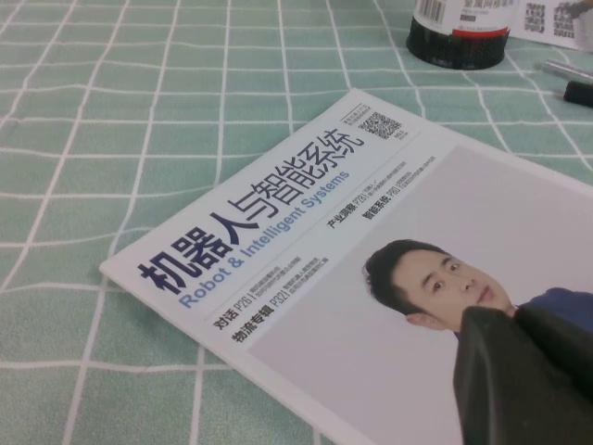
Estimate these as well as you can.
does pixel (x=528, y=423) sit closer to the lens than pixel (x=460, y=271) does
yes
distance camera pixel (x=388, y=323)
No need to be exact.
25 cm
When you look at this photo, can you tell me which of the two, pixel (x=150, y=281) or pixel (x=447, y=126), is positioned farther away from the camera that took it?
pixel (x=447, y=126)
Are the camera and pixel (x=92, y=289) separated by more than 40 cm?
no
